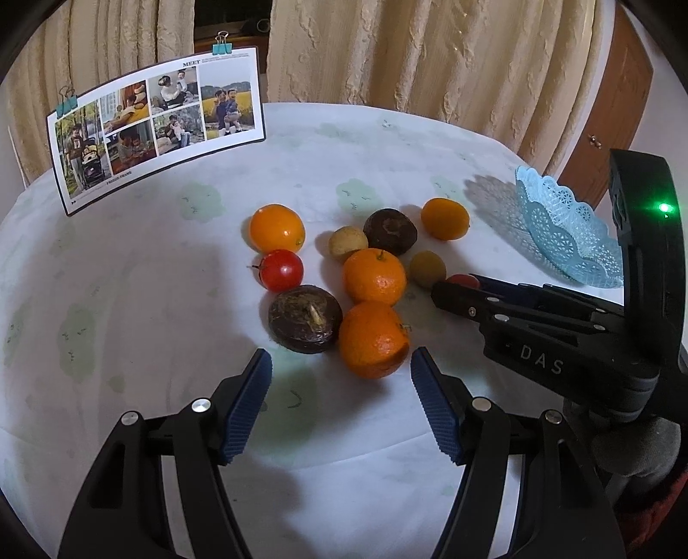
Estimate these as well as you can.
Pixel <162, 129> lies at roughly 222 mm from the camera.
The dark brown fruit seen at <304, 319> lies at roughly 128 mm from the camera.
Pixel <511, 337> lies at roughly 89 mm from the camera.
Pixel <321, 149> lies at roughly 306 mm from the camera.
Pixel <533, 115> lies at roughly 643 mm from the camera.
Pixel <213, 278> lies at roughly 165 mm from the camera.
